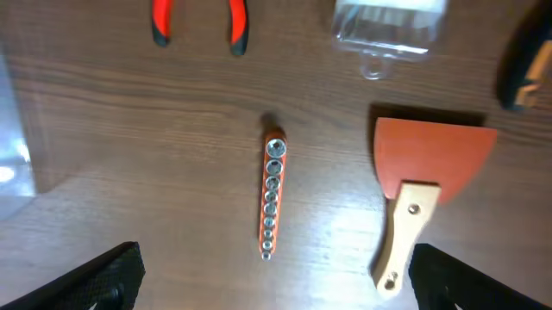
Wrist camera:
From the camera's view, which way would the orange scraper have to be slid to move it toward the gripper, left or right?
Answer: left
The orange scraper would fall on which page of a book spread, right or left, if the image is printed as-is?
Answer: right
